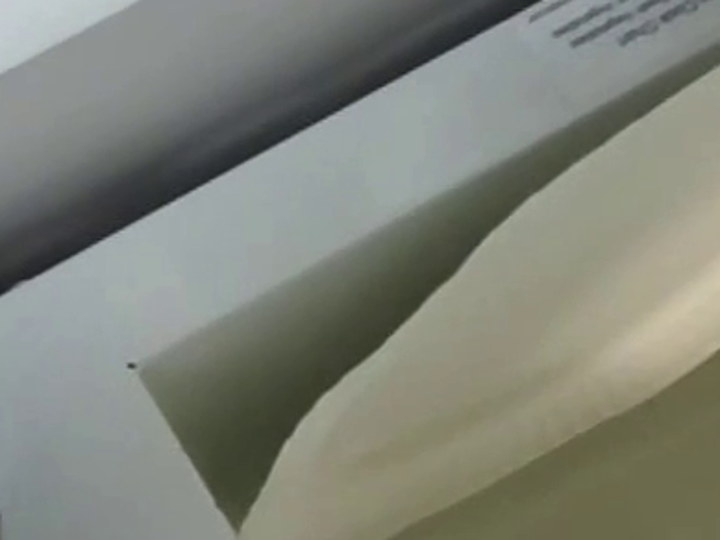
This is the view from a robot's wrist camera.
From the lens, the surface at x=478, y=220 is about 32 centimetres away.
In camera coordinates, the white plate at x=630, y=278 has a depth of 38 centimetres.
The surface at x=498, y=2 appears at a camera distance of 35 centimetres.
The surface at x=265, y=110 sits 32 centimetres from the camera.
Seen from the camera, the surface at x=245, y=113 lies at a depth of 32 centimetres.
